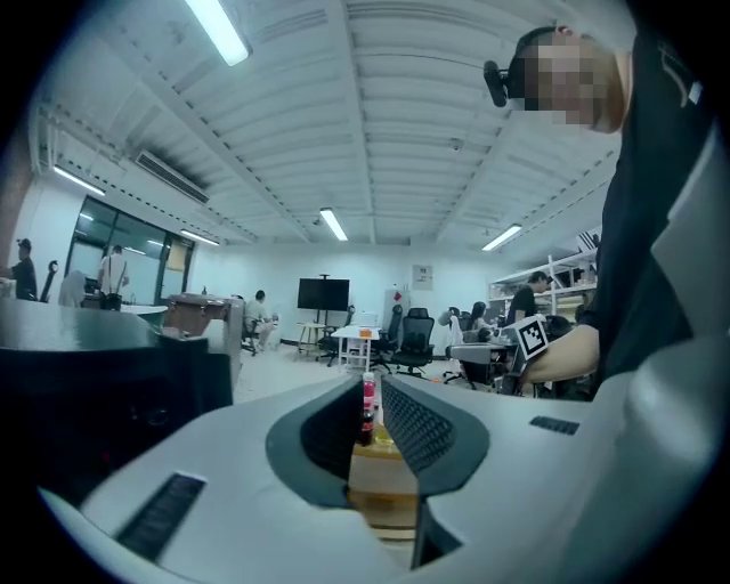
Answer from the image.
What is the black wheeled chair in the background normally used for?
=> It is used for sitting on, usually while working at a desk.
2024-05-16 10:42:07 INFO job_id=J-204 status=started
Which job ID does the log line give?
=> J-204
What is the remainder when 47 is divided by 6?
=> 5
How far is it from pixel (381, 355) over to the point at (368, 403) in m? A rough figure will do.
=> A string stretched from pixel (381, 355) to the point at (368, 403) would measure 2.8m.
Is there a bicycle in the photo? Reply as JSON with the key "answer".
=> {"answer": "no"}
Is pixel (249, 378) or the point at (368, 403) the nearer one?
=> From the camera's viewpoint, the closer of pixel (249, 378) and the point at (368, 403) is the point at (368, 403).
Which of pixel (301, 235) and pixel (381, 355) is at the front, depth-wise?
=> Comparing pixel (301, 235) and pixel (381, 355), the smaller distance from the camera belongs to pixel (381, 355).
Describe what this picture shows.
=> A wide-angle view past a pair of gripper jaws shows a bright indoor workspace with several people, furniture and ceiling lights.
